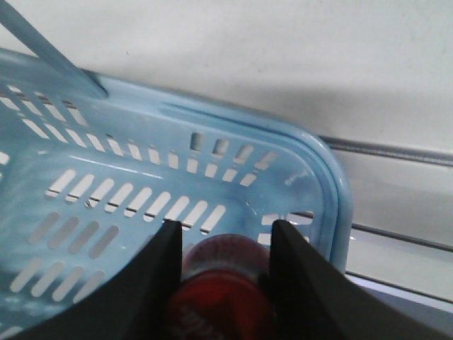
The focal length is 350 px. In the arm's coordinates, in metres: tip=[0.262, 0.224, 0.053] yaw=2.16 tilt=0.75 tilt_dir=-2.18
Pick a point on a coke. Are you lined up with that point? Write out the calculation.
Coke: at (222, 293)
Spot straight below the gripper: (226, 244)
Offset right in the image ~ 0.008 m
Offset up in the image ~ -0.014 m
Image right, in the arm's axes = (cos(yaw), sin(yaw)) = (cos(2.16), sin(2.16)) = (-0.556, 0.831)
Image up, in the arm's axes = (-sin(yaw), cos(yaw)) = (-0.831, -0.556)
Move = offset right * image right + offset up * image up = 0.008 * (-0.556, 0.831) + (-0.014) * (-0.831, -0.556) = (0.007, 0.014) m
New position = tip + move = (0.262, 0.224) + (0.007, 0.014) = (0.269, 0.238) m
Length of the move = sqrt(0.007**2 + 0.014**2) = 0.016 m
Lined up (within 0.02 m)? 0.016 < 0.02, so yes
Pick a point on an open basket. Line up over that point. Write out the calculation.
Open basket: at (311, 166)
Spot straight below the gripper: (226, 244)
Offset right in the image ~ 0.028 m
Offset up in the image ~ 0.040 m
Image right, in the arm's axes = (cos(yaw), sin(yaw)) = (cos(2.16), sin(2.16)) = (-0.556, 0.831)
Image up, in the arm's axes = (-sin(yaw), cos(yaw)) = (-0.831, -0.556)
Move = offset right * image right + offset up * image up = 0.028 * (-0.556, 0.831) + 0.040 * (-0.831, -0.556) = (-0.049, 0.001) m
New position = tip + move = (0.262, 0.224) + (-0.049, 0.001) = (0.213, 0.225) m
Length of the move = sqrt((-0.049)**2 + 0.001**2) = 0.049 m
Lined up before the move (within 0.02 m)? 0.049 >= 0.02, so no
